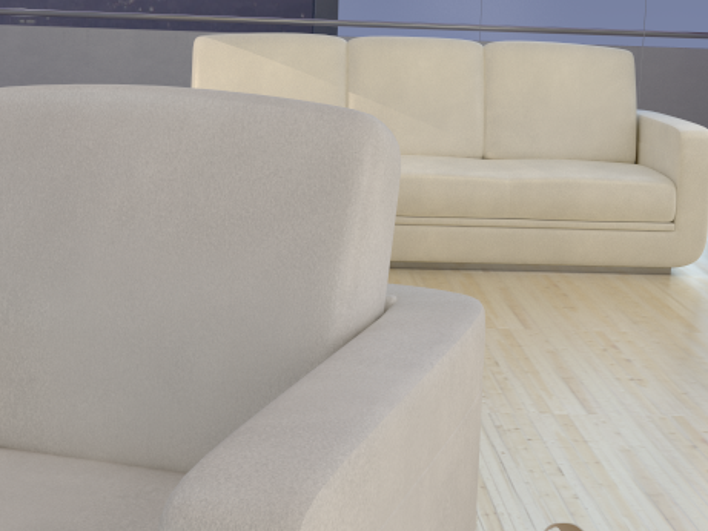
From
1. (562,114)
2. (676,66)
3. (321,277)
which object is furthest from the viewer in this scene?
(676,66)

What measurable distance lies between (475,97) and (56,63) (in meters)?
4.35

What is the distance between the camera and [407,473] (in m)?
1.45

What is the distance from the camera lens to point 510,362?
3850 millimetres

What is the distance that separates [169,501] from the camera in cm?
117

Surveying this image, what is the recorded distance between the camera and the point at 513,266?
17.1 feet

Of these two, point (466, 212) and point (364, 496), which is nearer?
point (364, 496)

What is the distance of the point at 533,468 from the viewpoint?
2.97 metres

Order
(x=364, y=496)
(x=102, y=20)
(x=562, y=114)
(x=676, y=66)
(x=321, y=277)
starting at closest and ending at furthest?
1. (x=364, y=496)
2. (x=321, y=277)
3. (x=562, y=114)
4. (x=676, y=66)
5. (x=102, y=20)

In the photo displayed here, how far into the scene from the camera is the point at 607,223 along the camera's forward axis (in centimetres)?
516

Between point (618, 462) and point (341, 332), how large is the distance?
4.92 feet

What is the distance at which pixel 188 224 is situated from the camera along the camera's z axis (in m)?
1.75

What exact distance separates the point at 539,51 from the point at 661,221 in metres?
0.98

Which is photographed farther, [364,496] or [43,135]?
[43,135]

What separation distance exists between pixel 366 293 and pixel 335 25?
21.4 ft

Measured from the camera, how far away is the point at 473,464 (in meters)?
1.85

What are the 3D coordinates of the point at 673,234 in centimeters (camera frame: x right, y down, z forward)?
(122, -12, 519)

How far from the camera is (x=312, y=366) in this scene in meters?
1.68

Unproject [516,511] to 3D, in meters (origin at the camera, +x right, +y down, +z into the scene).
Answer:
(0.32, 0.49, 2.71)

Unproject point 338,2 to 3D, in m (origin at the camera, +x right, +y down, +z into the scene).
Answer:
(-0.09, -1.57, 8.08)

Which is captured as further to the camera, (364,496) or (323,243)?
(323,243)

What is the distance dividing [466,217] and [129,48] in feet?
15.2

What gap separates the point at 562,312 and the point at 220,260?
9.61 ft
